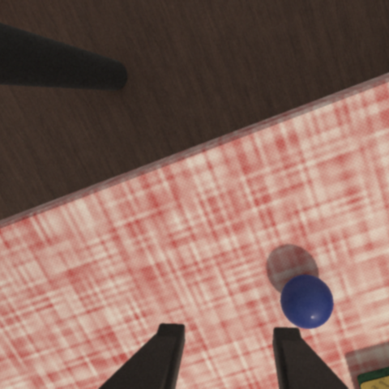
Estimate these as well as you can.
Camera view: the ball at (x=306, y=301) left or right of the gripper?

My answer: right.

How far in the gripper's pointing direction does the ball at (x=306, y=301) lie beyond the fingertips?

6.9 cm forward.

